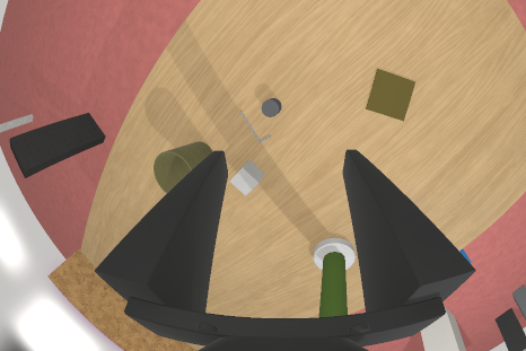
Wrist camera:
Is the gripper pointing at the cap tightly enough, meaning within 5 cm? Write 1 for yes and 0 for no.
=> 0
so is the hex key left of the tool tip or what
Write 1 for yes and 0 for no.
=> 1
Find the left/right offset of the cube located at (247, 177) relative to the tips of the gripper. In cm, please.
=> From here, 6.7 cm left.
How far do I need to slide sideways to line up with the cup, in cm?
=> Best guess: 21.1 cm left.
